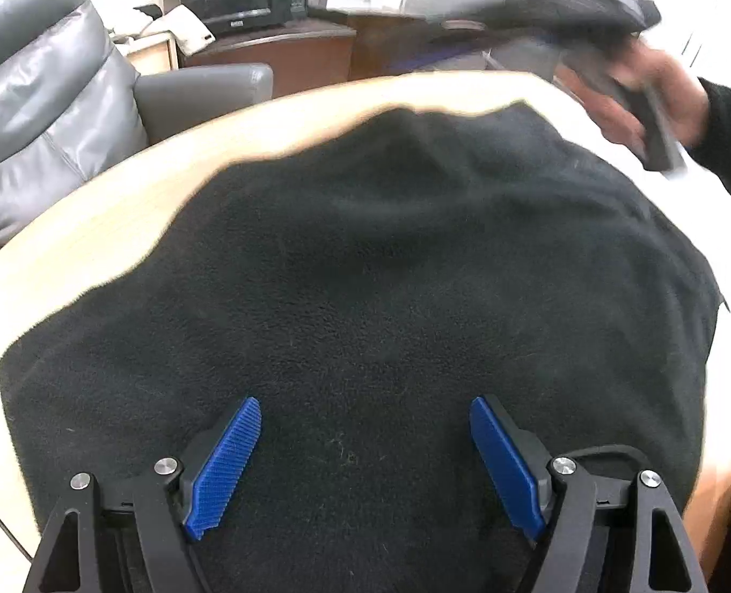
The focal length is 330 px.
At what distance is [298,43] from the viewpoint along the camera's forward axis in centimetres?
99.6

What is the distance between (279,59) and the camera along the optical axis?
101.1cm

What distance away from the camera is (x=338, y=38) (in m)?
1.085

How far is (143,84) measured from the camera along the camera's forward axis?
603 mm

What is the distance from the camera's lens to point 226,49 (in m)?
0.837

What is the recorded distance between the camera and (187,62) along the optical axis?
77.8 centimetres

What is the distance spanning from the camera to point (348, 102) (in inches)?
15.72
